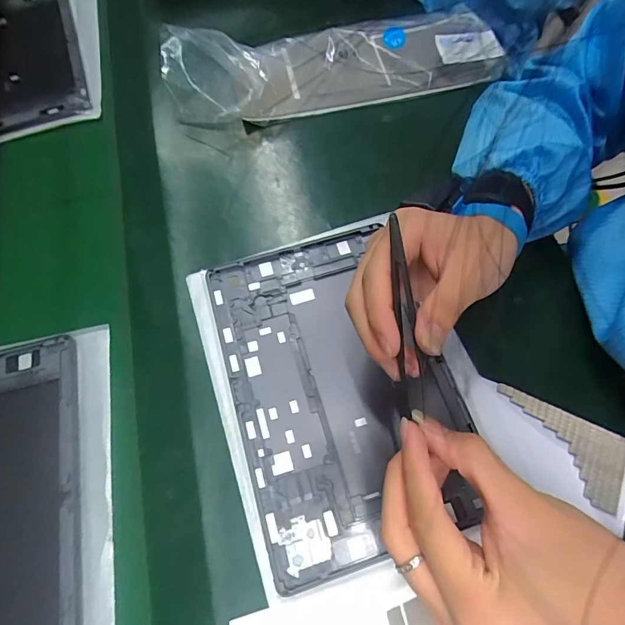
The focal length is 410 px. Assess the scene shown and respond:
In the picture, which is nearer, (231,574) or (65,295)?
(231,574)

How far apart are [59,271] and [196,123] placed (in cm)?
19.6

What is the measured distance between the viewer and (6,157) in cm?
44.0

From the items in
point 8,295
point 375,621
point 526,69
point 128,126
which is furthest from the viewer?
point 128,126

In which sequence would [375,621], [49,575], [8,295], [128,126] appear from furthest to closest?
[128,126], [8,295], [49,575], [375,621]

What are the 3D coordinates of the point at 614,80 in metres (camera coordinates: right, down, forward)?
(0.232, -0.177, 0.300)

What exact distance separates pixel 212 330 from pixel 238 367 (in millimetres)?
39

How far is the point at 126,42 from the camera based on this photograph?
471 millimetres

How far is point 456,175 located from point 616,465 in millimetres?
254

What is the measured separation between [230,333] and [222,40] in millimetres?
300

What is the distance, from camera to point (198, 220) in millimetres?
390

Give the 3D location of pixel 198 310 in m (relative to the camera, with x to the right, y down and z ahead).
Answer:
(-0.094, -0.001, 0.349)

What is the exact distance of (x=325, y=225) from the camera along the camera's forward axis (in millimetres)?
378

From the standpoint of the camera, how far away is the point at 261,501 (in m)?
0.283

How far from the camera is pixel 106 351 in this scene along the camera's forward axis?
1.120 feet

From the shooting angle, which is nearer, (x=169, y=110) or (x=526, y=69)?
(x=526, y=69)

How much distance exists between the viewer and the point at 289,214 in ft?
1.262

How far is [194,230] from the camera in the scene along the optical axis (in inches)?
15.16

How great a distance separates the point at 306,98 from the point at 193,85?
11.5cm

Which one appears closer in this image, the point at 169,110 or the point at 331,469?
the point at 331,469

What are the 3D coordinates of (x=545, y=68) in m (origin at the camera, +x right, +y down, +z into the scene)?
(0.194, -0.202, 0.330)

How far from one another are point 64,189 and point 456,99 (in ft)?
1.325

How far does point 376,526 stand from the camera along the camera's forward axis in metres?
0.272
